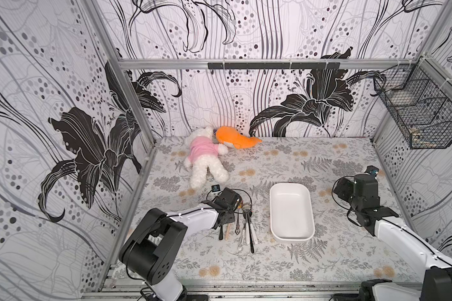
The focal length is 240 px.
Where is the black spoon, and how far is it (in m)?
(249, 237), 0.900 m
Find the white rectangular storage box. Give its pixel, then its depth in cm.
(291, 217), 94.4 cm
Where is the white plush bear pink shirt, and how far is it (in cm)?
(203, 154), 104.9 cm
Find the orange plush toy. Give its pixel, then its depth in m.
(228, 135), 1.169 m
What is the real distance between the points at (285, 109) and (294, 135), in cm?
18.2
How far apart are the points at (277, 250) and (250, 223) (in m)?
0.145
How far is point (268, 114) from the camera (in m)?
1.163
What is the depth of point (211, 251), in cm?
87.3
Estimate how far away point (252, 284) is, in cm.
81.9
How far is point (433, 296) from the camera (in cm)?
42.0
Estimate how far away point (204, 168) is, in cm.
105.7
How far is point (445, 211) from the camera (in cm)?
83.2
